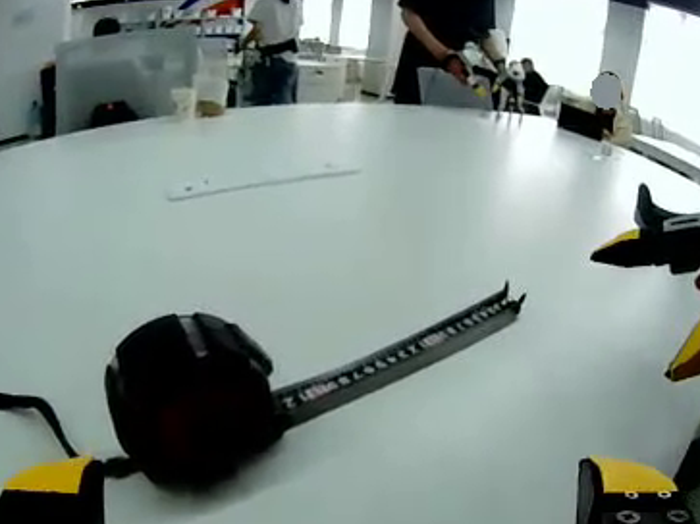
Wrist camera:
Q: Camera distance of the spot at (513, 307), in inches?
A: roughly 13.5 in
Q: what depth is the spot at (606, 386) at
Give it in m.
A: roughly 0.277 m
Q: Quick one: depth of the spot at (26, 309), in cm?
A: roughly 29.0 cm
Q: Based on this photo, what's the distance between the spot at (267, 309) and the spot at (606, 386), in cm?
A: roughly 29.3 cm
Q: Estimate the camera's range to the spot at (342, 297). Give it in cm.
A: roughly 35.5 cm
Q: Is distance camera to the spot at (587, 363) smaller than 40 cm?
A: yes
